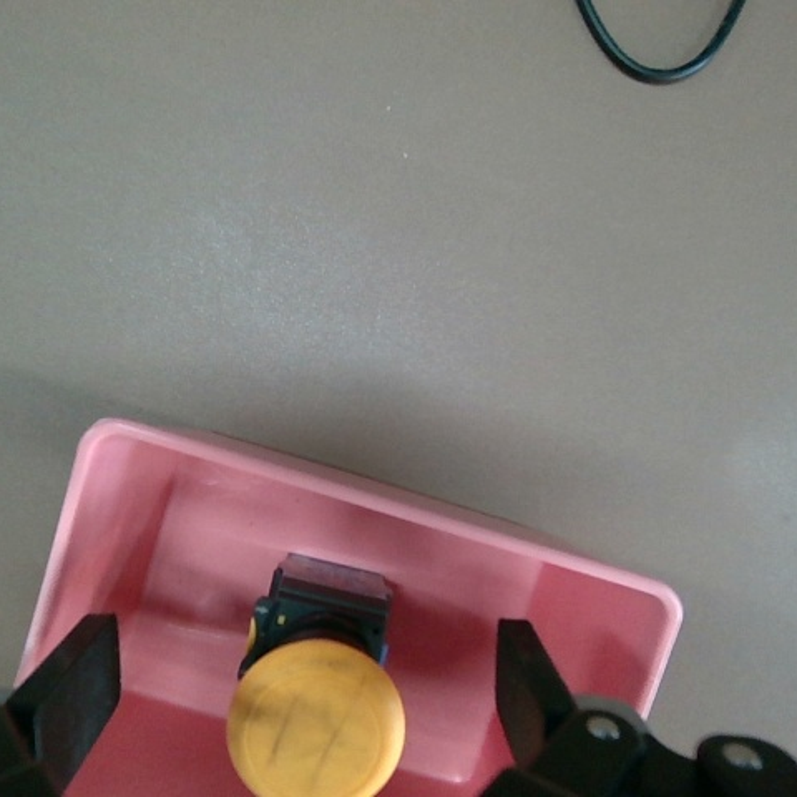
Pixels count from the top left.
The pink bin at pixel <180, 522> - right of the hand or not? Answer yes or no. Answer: no
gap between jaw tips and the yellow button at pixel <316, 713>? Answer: ~2.8 cm
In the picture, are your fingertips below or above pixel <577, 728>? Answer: above
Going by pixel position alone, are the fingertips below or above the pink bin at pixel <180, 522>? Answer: below
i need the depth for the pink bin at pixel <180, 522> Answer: ~21.5 cm
